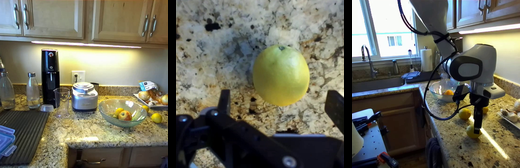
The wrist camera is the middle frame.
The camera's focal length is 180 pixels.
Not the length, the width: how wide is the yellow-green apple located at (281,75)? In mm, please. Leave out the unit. 55
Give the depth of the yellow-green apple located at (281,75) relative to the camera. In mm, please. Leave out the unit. 160
